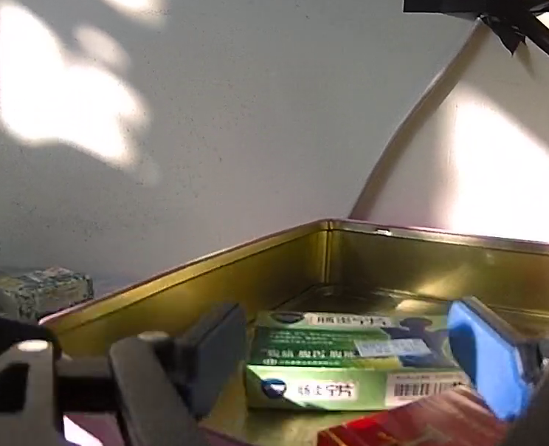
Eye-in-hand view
Q1. Which one is closer up, the surface at column 350, row 437 or the surface at column 325, row 65?
A1. the surface at column 350, row 437

Q2. What is the distance between the surface at column 26, row 232 and the surface at column 325, row 65, measured point to point, in centimetres? Round it. Write numbers in words.
A2. thirty-two centimetres

Q3. Tell me the distance from the viewpoint to the surface at column 26, row 232. (in centimetres) Round it. Write numbers in words.
A3. fifty centimetres

